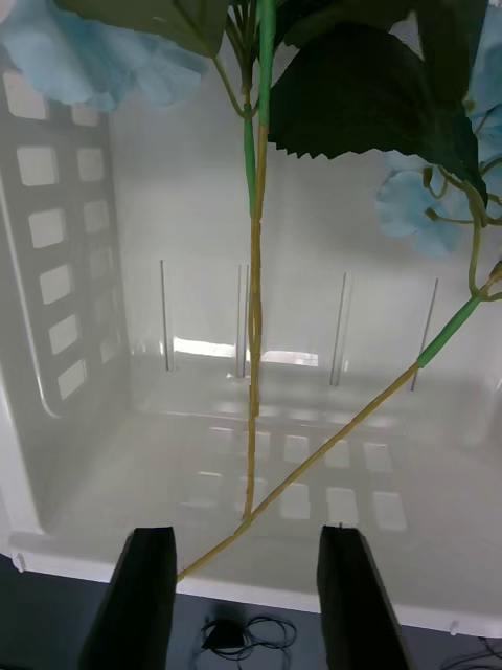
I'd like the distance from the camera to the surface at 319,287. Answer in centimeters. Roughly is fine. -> Looks like 24 centimeters.
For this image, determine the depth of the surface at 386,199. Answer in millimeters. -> Roughly 214 millimeters.
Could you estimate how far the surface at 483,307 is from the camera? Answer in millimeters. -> The surface at 483,307 sits about 231 millimeters away.
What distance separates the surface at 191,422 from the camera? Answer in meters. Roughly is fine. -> About 0.28 meters.
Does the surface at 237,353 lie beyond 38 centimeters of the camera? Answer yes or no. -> No
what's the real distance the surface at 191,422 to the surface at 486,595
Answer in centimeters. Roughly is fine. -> ~18 centimeters
